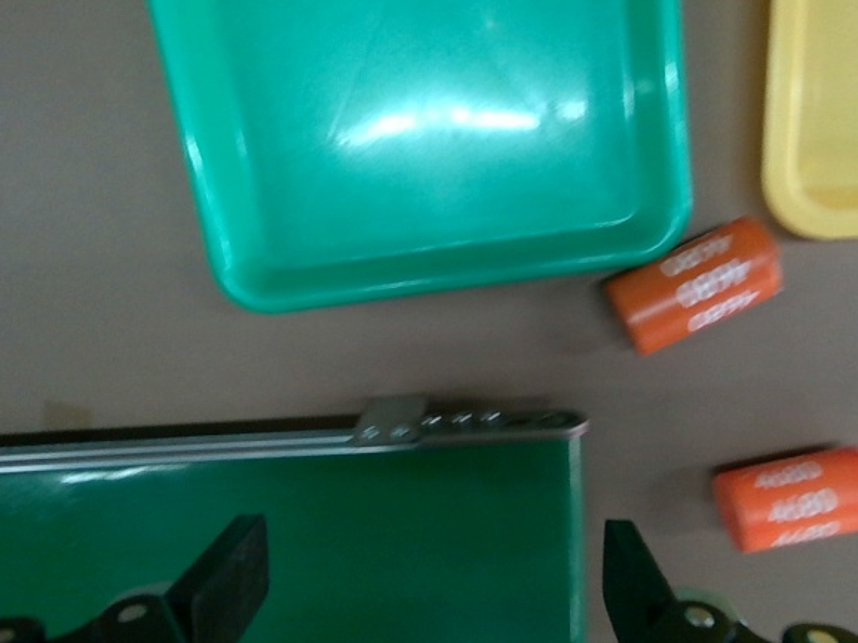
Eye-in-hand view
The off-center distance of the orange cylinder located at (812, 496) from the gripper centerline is 19.8 cm to the right.
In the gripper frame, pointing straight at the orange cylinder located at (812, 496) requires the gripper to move down.
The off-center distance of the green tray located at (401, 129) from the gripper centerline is 2.9 cm to the left.
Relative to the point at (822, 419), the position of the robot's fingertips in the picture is lower.
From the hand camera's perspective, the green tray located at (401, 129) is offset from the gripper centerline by 14.6 cm up.
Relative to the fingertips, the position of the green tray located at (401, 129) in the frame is higher.
